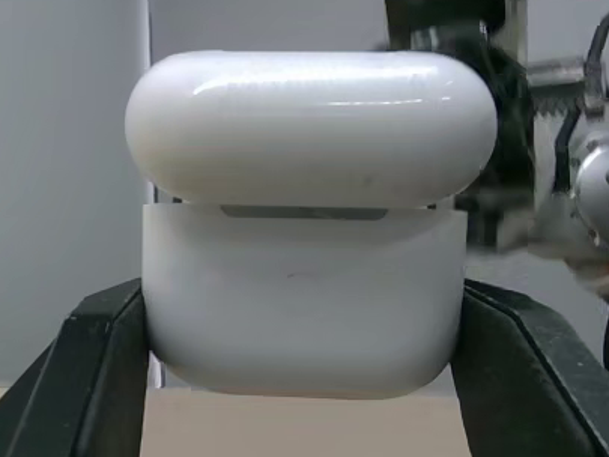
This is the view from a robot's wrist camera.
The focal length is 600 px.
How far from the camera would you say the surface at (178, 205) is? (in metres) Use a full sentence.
The depth of the surface at (178, 205) is 0.088 metres.
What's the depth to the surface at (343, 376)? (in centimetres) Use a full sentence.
From the viewpoint of this photo, the surface at (343, 376) is 8.9 centimetres away.
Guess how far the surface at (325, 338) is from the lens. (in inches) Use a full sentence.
The distance from the camera to the surface at (325, 338) is 3.5 inches.
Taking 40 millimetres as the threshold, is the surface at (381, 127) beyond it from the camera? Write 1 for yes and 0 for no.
1
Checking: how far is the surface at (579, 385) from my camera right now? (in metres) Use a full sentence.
Along the camera's viewing axis, the surface at (579, 385) is 0.068 metres out.
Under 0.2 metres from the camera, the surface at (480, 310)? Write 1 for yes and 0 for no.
1
